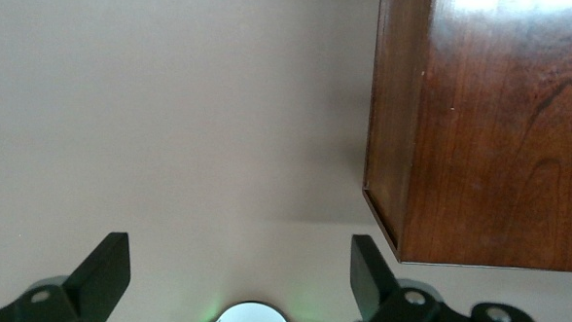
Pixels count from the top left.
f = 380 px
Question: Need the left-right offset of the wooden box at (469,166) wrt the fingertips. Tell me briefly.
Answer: For the wooden box at (469,166): 24cm right.

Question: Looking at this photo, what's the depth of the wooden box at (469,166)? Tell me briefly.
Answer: I'd say 42cm.

